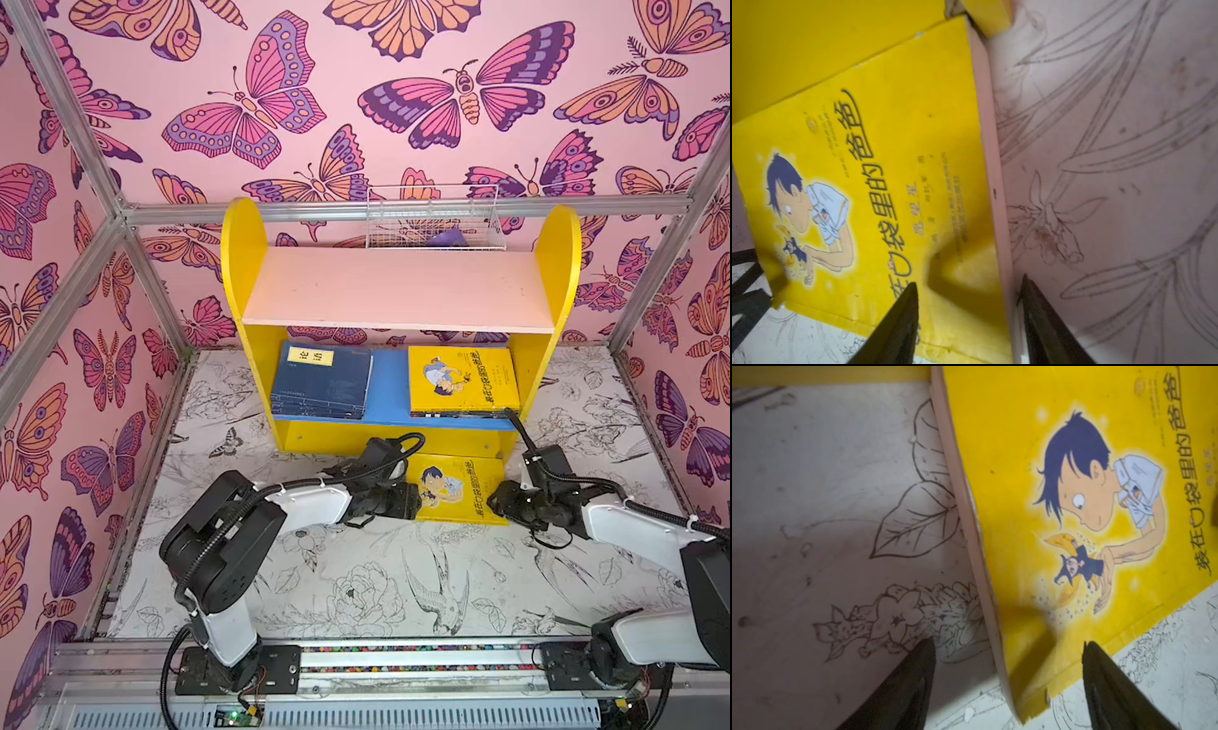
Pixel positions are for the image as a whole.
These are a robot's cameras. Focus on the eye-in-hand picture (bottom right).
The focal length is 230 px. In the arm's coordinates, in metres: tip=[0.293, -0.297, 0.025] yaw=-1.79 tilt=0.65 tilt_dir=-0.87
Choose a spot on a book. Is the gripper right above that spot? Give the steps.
Book: at (1046, 502)
Where the gripper would land: (1005, 656)
Error right in the picture ≈ 0.019 m
Error up in the picture ≈ 0.061 m
Picture right, in the arm's axes = (cos(yaw), sin(yaw)) = (cos(-1.79), sin(-1.79)) = (-0.217, -0.976)
Picture up, in the arm's axes = (-sin(yaw), cos(yaw)) = (0.976, -0.217)
Move = error right × picture right + error up × picture up = 0.019 × (-0.217, -0.976) + 0.061 × (0.976, -0.217) = (0.055, -0.032) m
New position = tip + move = (0.293, -0.297) + (0.055, -0.032) = (0.348, -0.329) m
Distance to move = √(0.055² + (-0.032)²) = 0.064 m
Lined up (within 0.02 m)? 0.064 ≥ 0.02, so no
